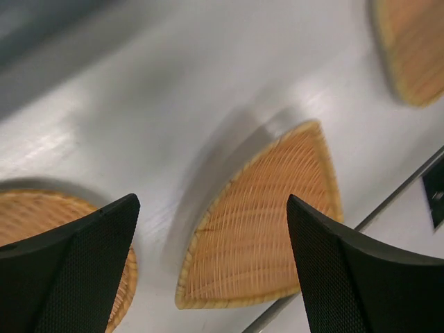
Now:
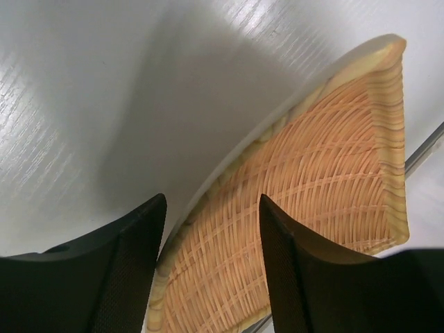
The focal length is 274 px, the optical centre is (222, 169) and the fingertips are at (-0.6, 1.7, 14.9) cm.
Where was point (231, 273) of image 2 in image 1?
[232, 257]
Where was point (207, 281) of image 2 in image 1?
[218, 252]
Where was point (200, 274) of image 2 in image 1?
[216, 242]
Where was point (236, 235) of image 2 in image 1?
[241, 228]
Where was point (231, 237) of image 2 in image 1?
[238, 227]
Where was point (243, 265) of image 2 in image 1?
[241, 255]
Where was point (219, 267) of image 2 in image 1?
[227, 247]
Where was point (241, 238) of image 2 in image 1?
[244, 232]
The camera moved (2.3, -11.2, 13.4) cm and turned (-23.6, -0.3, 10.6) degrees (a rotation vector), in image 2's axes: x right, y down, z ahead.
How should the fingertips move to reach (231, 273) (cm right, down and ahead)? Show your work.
Match in image 1: (232, 257)
Lens distortion: small
Without the rotation = (232, 257) rotated by (23.6, 0.3, -10.6) degrees = (238, 139)
Shift in y = 139 − 273 = -134 px
Pixels from centre = 139 − 169 = -30 px
Depth = (focal length × move down − pixels from centre × move ahead) ÷ shift = (274 × (-11.2) − (-30) × 13.4) ÷ (-134) = (-3068.8 − (-402)) ÷ (-134) = -2666.8 ÷ (-134) = 19.9 cm
Right of the camera ≈ 0.7 cm
Down from the camera ≈ 7.7 cm
Offset = (right, down, depth) − fingertips = (0.7, 7.7, 19.9) − (-0.6, 1.7, 14.9) = (1.3, 6.0, 5.0) cm
Would closing now pinch that exact spot? no
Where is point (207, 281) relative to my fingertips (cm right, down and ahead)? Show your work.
Match in image 1: (218, 252)
Lens distortion: small
Without the rotation = (218, 252) rotated by (23.6, 0.3, -10.6) degrees = (224, 136)
Shift in y = 136 − 281 = -145 px
Pixels from centre = 136 − 169 = -33 px
Depth = (focal length × move down − pixels from centre × move ahead) ÷ shift = (274 × (-11.2) − (-33) × 13.4) ÷ (-145) = (-3068.8 − (-442.2)) ÷ (-145) = -2626.6 ÷ (-145) = 18.1 cm
Right of the camera = (x − centre x) × depth ÷ focal length = (207 − 222) × 18.1 ÷ 274 = -1.0 cm
Down from the camera = (y − centre y) × depth ÷ focal length = (281 − 169) × 18.1 ÷ 274 = 7.4 cm
Offset = (right, down, depth) − fingertips = (-1.0, 7.4, 18.1) − (-0.6, 1.7, 14.9) = (-0.4, 5.7, 3.2) cm
Would closing now pinch that exact spot? no
